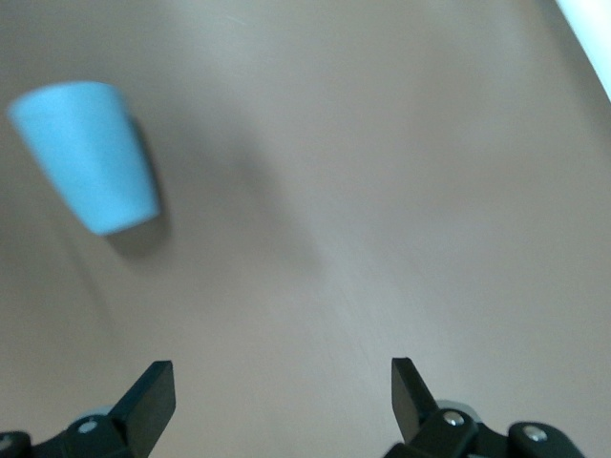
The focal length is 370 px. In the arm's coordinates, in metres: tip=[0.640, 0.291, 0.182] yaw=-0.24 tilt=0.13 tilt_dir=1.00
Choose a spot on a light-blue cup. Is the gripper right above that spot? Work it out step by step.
Light-blue cup: pixel (74, 124)
Going straight down, the gripper lands at: (286, 296)
Offset right in the image ≈ -0.154 m
Offset up in the image ≈ 0.139 m
Image right, in the arm's axes = (cos(yaw), sin(yaw)) = (cos(-0.24), sin(-0.24)) = (0.971, -0.238)
Image up, in the arm's axes = (-sin(yaw), cos(yaw)) = (0.238, 0.971)
Move = offset right × image right + offset up × image up = -0.154 × (0.971, -0.238) + 0.139 × (0.238, 0.971) = (-0.116, 0.172) m
Goal = tip + move = (0.640, 0.291) + (-0.116, 0.172) = (0.524, 0.463) m
Length of the move = √((-0.116)² + 0.172²) = 0.207 m
Lined up (within 0.02 m)? 0.207 ≥ 0.02, so no
